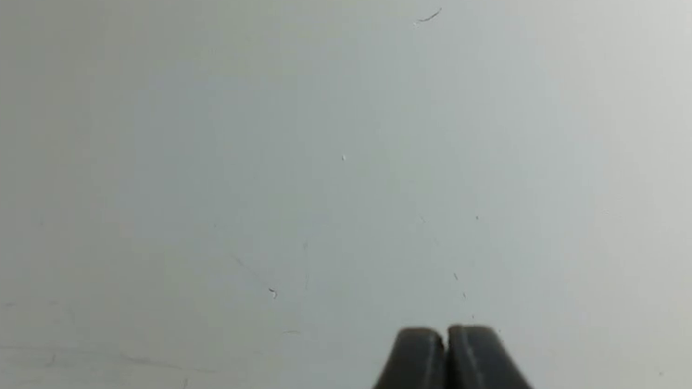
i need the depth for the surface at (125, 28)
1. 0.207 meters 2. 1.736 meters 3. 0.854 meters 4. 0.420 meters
3. 0.854 meters
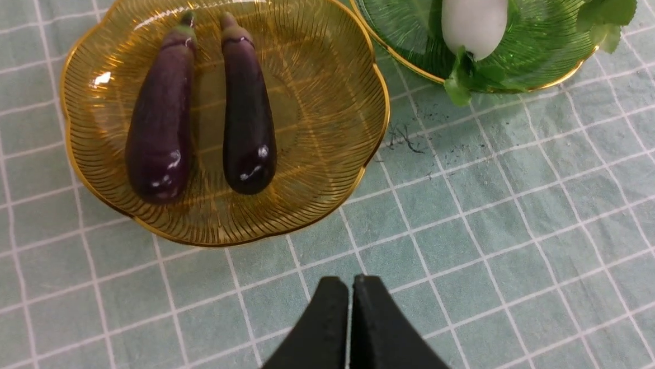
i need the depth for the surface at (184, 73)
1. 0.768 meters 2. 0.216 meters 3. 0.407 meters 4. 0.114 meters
3. 0.407 meters
